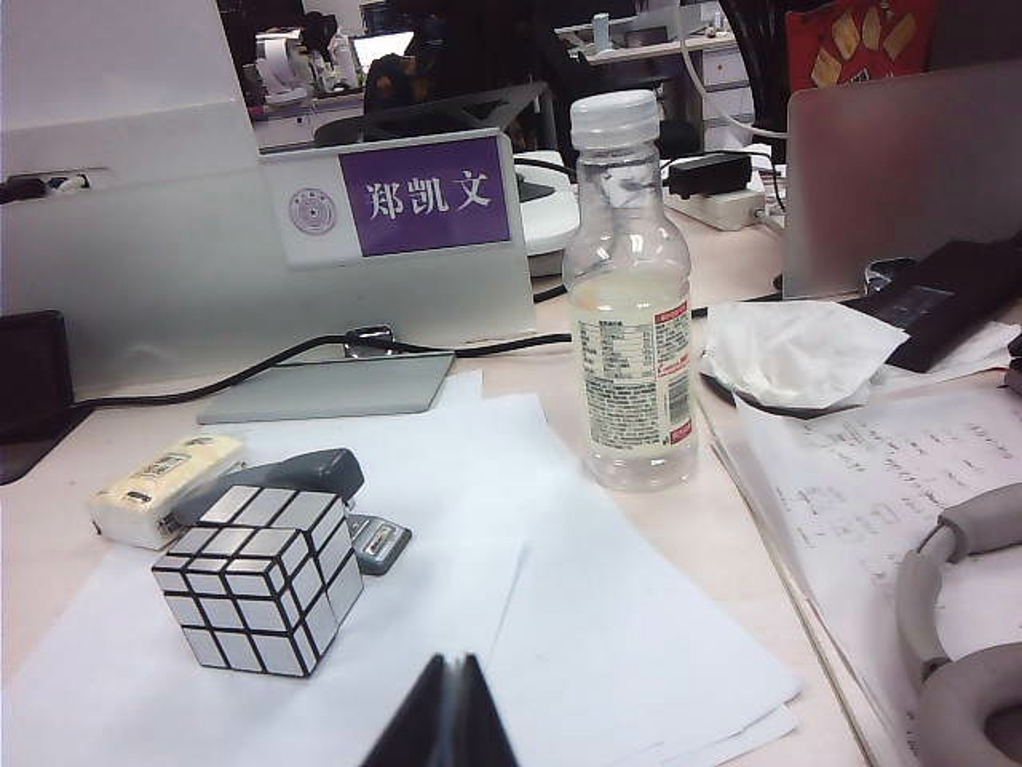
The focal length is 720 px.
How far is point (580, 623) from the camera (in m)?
0.322
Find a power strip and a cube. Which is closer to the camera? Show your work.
Power strip: at (728, 211), depth ~ 81.1 cm
Cube: at (261, 584), depth ~ 28.9 cm
Comparison: 28.9 < 81.1
Closer to the camera: cube
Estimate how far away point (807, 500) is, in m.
0.372
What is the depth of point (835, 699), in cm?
27.2
